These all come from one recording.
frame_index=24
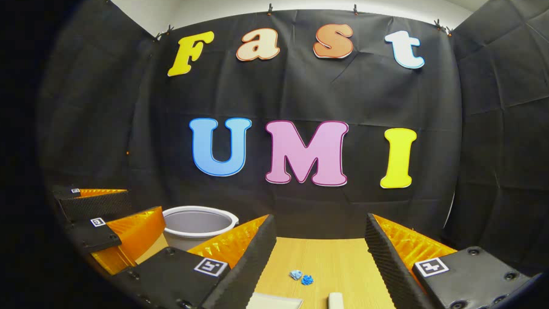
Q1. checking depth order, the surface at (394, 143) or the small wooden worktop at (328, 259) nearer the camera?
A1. small wooden worktop at (328, 259)

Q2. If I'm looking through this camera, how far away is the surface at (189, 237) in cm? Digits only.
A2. 39.3

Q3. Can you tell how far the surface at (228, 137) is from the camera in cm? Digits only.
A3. 93.4

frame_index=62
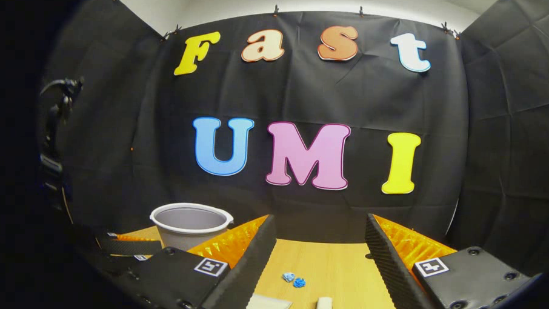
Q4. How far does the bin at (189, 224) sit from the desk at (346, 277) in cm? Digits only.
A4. 56.0

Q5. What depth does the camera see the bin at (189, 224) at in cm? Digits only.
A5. 58.2

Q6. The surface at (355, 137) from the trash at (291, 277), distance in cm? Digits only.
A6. 68.4

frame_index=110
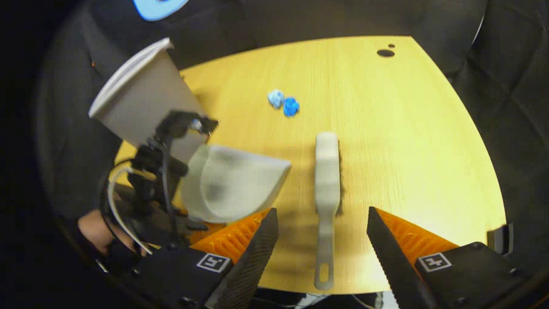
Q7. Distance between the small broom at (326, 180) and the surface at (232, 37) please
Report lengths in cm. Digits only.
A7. 68.6

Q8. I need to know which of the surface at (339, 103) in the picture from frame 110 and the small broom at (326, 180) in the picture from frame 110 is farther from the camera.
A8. surface at (339, 103) in the picture from frame 110

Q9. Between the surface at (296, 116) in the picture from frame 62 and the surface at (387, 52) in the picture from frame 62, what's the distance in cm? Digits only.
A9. 62.2

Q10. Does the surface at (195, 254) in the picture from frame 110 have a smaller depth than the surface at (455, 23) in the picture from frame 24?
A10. yes

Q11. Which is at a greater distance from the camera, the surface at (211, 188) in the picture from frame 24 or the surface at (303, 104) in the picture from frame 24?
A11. surface at (211, 188) in the picture from frame 24

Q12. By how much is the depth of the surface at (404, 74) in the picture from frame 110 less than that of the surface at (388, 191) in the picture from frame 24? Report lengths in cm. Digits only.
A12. 40.7

